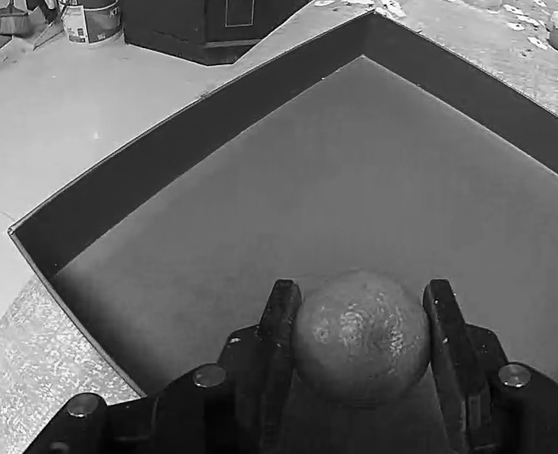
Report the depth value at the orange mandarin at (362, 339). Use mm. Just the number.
98

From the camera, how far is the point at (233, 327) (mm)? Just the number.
154

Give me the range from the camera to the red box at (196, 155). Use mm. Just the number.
190

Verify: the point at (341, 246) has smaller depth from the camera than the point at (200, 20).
Yep.

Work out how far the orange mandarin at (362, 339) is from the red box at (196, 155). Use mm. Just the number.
122

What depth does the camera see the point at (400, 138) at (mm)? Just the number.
222

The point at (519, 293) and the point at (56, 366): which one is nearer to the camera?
point at (56, 366)

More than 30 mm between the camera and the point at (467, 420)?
Yep.

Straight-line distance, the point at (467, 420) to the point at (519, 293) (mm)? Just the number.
125

